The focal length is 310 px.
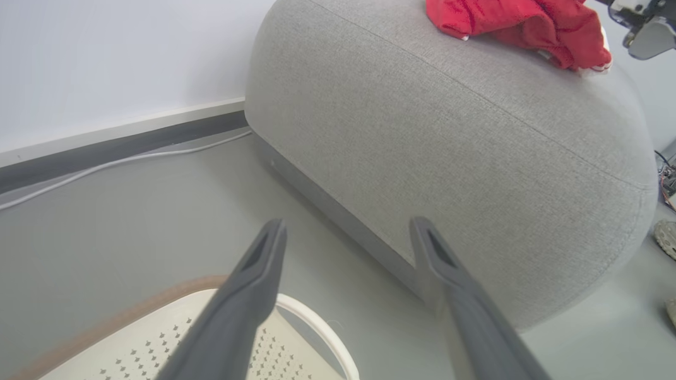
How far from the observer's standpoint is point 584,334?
1.794ft

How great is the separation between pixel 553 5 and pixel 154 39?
558 mm

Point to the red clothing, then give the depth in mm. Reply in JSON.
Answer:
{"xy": [517, 14], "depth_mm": 324}

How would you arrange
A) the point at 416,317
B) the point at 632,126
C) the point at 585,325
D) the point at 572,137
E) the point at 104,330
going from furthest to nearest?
the point at 585,325
the point at 416,317
the point at 632,126
the point at 572,137
the point at 104,330

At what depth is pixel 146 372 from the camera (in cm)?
29.3

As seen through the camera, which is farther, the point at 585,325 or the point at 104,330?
the point at 585,325

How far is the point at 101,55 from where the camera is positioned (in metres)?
0.465

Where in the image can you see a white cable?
(77,177)

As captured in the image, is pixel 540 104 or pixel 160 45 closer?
pixel 540 104

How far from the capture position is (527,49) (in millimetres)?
387

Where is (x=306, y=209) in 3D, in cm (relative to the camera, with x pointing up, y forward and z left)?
(-3.8, 60.2, 5.9)

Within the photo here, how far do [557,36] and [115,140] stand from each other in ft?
2.239

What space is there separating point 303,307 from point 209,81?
1.734ft

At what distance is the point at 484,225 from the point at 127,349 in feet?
1.171

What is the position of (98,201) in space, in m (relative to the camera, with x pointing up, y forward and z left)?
(-0.018, 0.489, 0.372)

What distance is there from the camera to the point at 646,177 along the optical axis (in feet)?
0.924

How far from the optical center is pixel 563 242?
0.936 ft

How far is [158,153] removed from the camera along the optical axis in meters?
0.597

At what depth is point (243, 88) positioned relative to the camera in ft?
2.301
